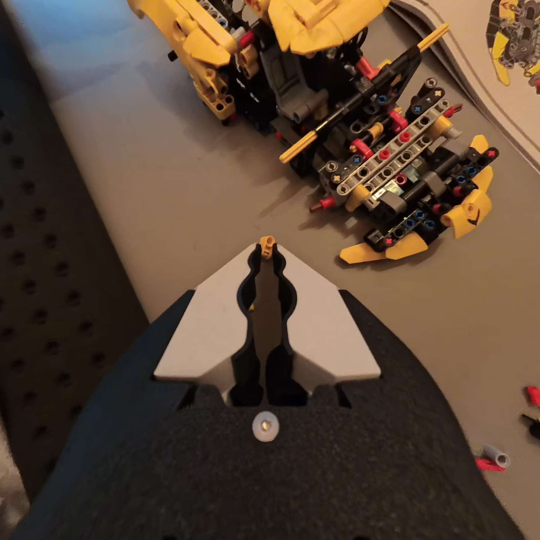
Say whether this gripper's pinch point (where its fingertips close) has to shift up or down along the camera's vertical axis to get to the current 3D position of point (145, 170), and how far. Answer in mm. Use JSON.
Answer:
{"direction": "up", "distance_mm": 61}

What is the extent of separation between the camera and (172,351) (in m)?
0.070

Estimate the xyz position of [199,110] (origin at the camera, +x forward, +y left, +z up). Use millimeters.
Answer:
(177, 55, 125)

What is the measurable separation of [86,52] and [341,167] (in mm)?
238

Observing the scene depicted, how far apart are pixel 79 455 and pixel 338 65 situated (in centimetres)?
19.5

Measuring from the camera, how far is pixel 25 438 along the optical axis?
0.442 feet

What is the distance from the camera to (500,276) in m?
0.147

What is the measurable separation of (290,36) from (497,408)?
0.233 meters

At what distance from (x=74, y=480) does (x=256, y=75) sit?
0.654ft

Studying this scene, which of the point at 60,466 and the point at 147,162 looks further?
the point at 147,162

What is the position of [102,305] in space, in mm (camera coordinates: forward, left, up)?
(146, 108, -22)

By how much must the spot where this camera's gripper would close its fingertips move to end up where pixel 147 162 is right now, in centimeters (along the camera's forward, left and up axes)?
(2.3, 9.4, 6.8)

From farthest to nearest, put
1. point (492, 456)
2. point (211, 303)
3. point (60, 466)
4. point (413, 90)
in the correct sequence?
1. point (413, 90)
2. point (492, 456)
3. point (211, 303)
4. point (60, 466)

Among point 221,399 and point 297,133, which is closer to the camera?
point 221,399

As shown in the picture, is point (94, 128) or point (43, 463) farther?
point (94, 128)

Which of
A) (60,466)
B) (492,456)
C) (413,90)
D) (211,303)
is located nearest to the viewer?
(60,466)

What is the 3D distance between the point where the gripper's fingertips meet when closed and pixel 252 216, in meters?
0.029

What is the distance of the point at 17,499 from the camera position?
0.438 feet

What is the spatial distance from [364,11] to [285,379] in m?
0.198

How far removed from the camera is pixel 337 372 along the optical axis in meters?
0.064

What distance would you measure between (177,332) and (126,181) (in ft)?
0.506

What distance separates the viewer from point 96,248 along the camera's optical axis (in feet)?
0.510

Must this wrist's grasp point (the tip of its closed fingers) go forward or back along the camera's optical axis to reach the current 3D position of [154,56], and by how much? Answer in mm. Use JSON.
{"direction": "forward", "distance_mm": 34}

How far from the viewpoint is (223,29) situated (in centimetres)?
12.9

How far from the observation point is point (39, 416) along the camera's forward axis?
136 millimetres

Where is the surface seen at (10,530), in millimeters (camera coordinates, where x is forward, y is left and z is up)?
(129, 148, -149)

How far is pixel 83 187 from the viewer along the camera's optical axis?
0.171m
